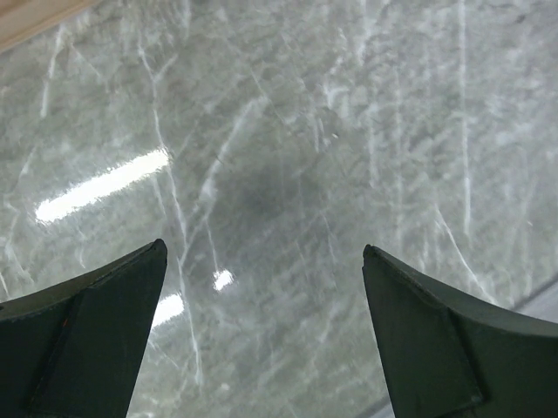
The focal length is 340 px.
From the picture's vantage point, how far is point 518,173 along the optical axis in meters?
0.359

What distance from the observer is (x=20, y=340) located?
0.217 ft

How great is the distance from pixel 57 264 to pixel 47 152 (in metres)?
0.084

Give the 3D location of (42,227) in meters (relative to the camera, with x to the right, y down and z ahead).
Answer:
(-0.176, 0.012, 0.253)

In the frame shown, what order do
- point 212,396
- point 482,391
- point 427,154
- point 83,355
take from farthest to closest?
point 427,154 > point 212,396 > point 83,355 > point 482,391

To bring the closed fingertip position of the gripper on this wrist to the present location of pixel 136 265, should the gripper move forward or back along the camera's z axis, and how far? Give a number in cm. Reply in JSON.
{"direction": "back", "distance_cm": 3.1}

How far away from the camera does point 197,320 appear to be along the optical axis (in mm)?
287

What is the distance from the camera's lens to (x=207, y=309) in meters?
0.288

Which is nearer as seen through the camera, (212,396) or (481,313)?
(481,313)

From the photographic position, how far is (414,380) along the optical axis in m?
0.093

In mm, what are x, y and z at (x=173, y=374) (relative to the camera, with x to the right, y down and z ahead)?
(-88, 138, 286)

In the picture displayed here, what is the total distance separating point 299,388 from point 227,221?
171 mm

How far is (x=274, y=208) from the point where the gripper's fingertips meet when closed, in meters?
0.148

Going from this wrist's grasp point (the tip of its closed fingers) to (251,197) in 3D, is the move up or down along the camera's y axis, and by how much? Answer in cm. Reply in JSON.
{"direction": "up", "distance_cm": 3.0}

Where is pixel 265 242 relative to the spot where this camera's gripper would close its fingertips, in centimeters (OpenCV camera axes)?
(-0.5, 0.9, 14.7)

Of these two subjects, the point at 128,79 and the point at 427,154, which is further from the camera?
the point at 427,154

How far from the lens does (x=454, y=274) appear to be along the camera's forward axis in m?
0.348

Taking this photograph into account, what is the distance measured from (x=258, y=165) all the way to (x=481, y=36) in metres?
0.261

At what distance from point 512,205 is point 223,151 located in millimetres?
308

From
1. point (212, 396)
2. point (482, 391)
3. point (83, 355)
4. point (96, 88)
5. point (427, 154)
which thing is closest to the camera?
point (482, 391)

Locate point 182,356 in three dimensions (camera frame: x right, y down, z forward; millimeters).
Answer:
(-80, 123, 287)

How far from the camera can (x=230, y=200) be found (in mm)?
286

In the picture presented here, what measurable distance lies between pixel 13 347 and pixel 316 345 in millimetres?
284

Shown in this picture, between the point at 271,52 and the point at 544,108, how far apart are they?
301 mm

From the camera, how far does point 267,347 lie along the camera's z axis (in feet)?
0.999

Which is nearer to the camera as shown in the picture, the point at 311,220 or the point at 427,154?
the point at 311,220

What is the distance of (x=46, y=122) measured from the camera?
248 millimetres
